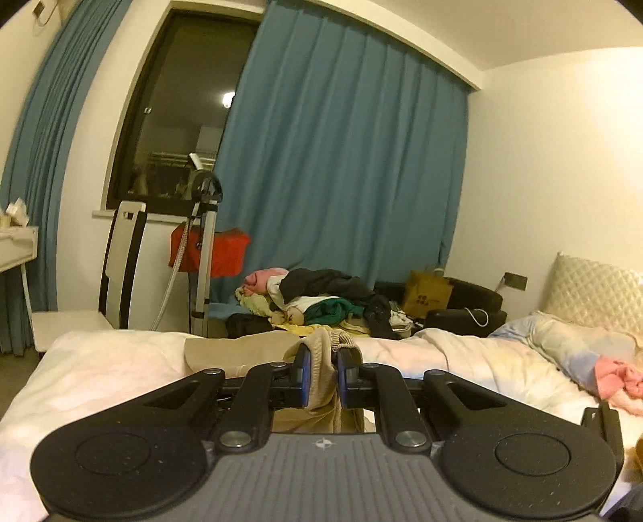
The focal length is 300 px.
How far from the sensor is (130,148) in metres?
1.45

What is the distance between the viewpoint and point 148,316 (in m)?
1.57

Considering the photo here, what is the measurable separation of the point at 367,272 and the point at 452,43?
1948mm

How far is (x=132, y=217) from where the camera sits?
3.293 ft

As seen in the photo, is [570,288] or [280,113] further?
[280,113]

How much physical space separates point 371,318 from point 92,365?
1277 millimetres

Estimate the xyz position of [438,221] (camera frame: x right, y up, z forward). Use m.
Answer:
(0.871, 0.445, 2.142)

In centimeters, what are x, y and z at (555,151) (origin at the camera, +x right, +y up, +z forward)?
(149.2, 82.4, 136.2)

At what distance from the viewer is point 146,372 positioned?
16.19 inches

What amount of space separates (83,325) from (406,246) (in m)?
2.00

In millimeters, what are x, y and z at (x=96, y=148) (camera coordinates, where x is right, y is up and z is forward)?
(-1351, 780, 1260)

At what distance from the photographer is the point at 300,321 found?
136.4cm

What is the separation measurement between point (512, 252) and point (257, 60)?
201.0 centimetres

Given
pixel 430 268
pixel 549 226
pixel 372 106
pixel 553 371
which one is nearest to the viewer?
pixel 553 371

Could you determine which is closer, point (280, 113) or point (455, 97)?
point (280, 113)

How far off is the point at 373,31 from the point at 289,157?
1198mm

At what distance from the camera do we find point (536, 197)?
5.043 ft

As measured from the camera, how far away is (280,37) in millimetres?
1385

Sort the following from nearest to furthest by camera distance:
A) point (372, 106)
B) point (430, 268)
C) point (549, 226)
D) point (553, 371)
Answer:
1. point (553, 371)
2. point (549, 226)
3. point (372, 106)
4. point (430, 268)

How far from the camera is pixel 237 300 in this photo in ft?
4.95

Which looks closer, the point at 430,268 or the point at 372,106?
the point at 372,106

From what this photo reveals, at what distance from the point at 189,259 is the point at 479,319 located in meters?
1.48

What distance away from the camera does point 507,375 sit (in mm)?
670
